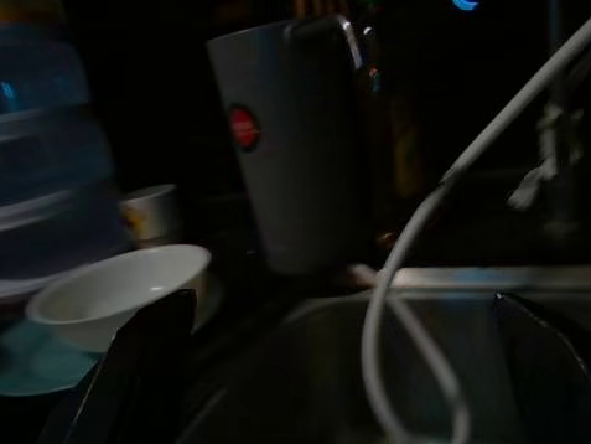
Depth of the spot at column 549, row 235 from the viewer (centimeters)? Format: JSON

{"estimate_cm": 47.7}

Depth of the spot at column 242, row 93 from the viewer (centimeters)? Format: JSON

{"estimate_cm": 46.5}

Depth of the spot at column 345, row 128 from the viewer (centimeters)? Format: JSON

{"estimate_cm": 48.5}

